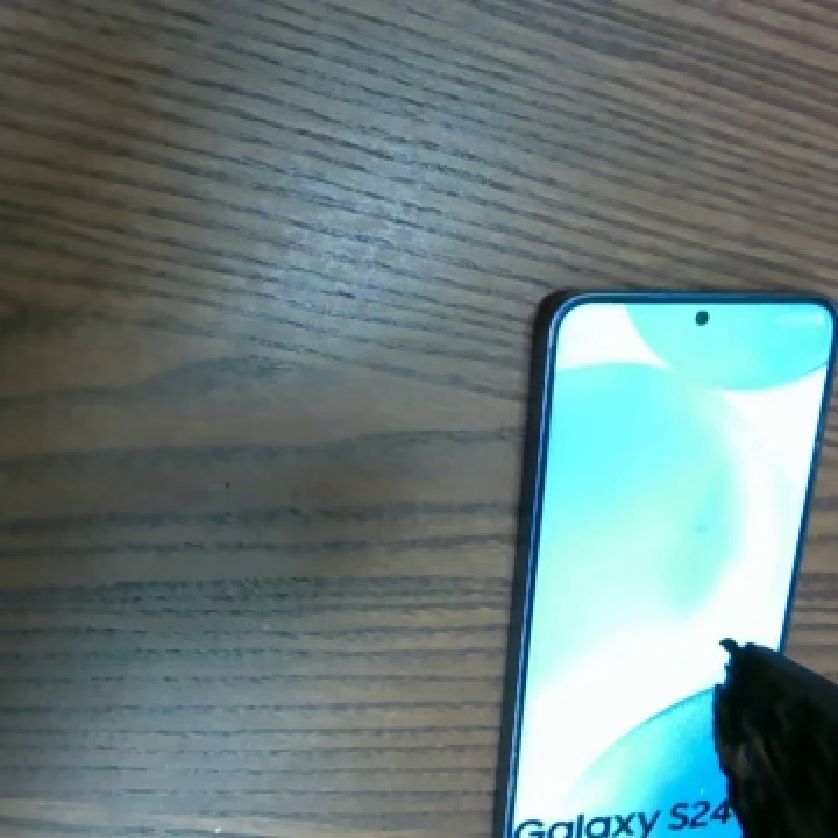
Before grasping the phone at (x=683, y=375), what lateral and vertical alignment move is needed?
8.6 centimeters right; 0.5 centimeters up
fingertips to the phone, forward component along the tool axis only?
9.1 centimeters
